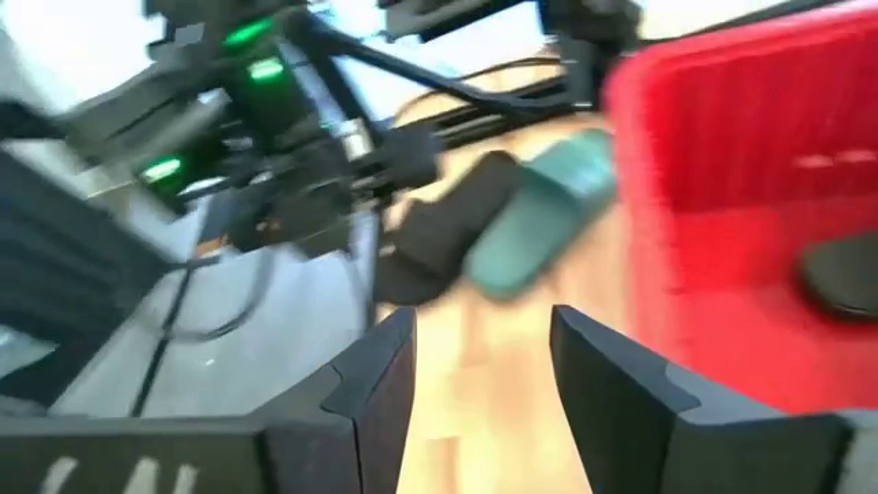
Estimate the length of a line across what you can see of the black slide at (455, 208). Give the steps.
True size: about 24.5 cm
Edges: (393, 303), (493, 151)
Size in pixels = sqrt((493 - 393)^2 + (303 - 151)^2) = 182 px
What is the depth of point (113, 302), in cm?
208.9
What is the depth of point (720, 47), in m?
0.32
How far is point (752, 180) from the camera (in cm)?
42.8
